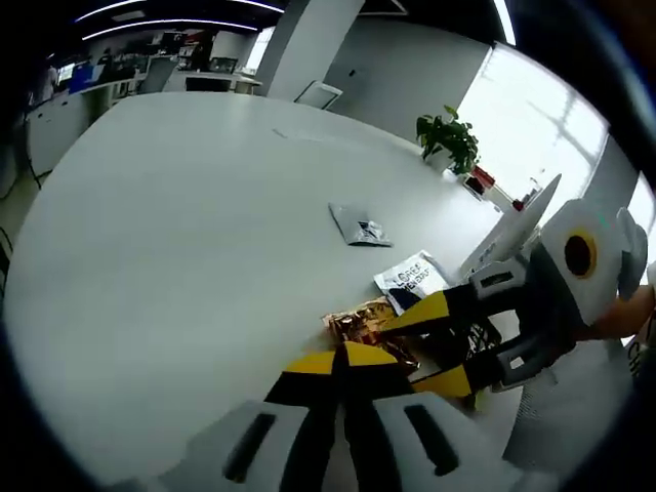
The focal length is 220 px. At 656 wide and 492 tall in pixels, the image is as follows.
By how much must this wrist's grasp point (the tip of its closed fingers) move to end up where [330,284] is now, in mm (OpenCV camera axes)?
(1, -21, 40)

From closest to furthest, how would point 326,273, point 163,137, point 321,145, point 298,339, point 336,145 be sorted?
point 298,339 < point 326,273 < point 163,137 < point 321,145 < point 336,145

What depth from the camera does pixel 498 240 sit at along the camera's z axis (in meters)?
0.18

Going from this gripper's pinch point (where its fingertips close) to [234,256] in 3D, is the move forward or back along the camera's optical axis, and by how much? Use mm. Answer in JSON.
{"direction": "forward", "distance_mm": 22}

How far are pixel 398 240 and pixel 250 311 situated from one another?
0.19m

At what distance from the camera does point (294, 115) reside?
605 mm

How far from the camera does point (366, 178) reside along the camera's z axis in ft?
1.23

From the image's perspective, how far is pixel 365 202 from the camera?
0.30 m

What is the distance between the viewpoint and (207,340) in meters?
0.10

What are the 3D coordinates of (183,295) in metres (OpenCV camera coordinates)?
(-0.091, 0.031, 0.108)

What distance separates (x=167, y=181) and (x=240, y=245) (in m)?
0.12

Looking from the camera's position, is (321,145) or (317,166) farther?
(321,145)

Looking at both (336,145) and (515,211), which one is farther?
(336,145)

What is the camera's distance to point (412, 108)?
2.22 m

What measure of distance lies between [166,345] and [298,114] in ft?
2.47

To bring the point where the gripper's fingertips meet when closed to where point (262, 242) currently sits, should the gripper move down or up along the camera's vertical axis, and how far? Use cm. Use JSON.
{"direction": "up", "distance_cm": 5.3}

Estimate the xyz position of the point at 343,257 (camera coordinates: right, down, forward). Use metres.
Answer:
(0.010, 0.011, 0.193)

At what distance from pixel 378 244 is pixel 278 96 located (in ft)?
9.17

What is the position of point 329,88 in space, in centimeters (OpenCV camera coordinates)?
(-1.8, -90.6, 101.5)

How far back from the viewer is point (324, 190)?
0.901 feet

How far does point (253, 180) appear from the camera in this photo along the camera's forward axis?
0.23m

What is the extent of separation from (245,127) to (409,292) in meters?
0.41

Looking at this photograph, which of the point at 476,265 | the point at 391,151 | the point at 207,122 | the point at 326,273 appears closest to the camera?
the point at 326,273

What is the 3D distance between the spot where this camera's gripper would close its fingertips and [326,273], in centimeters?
5.5

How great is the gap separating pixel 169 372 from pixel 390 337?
0.14 metres

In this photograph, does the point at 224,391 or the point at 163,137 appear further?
the point at 163,137

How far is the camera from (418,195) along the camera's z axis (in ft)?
1.44
